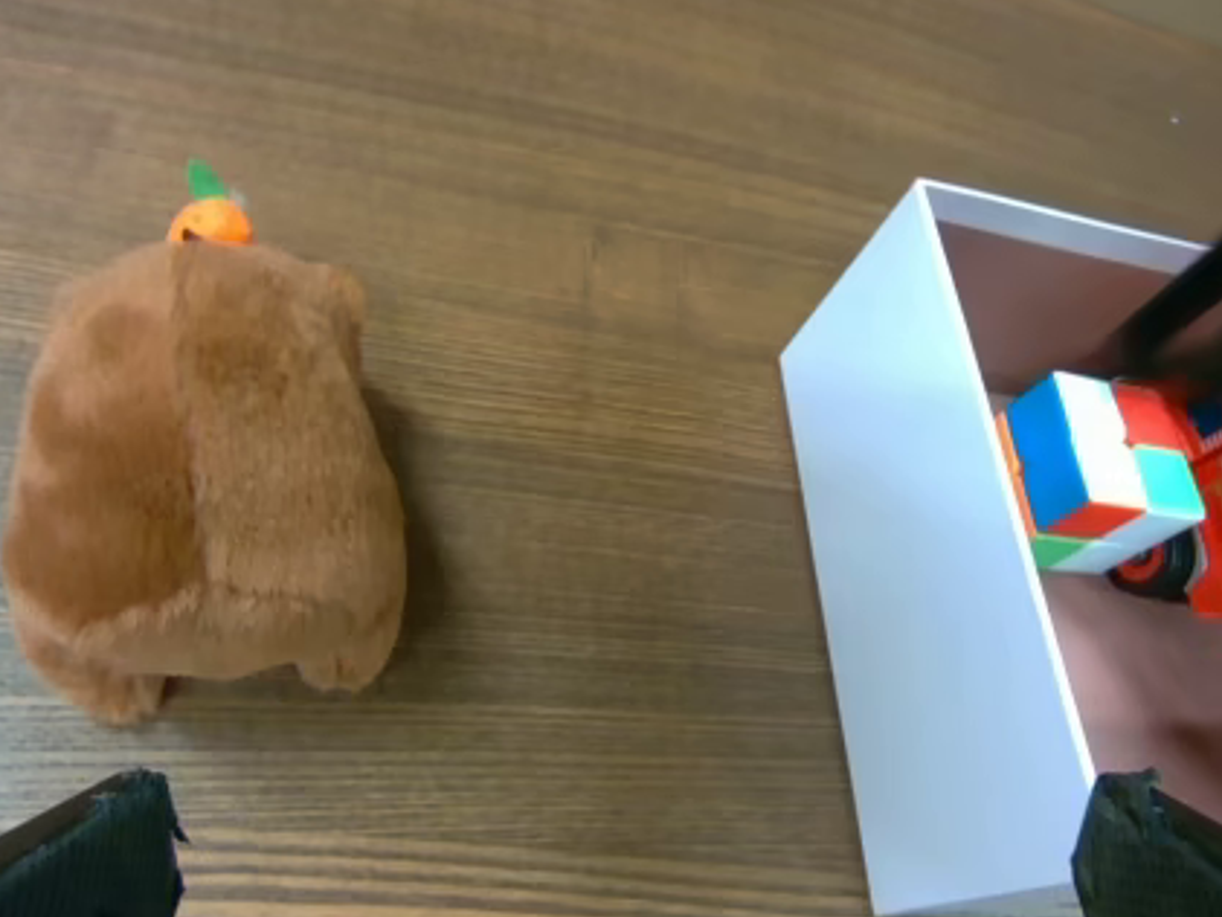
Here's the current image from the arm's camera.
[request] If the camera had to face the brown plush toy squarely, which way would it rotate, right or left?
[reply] left
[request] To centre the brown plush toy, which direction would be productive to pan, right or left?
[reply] left
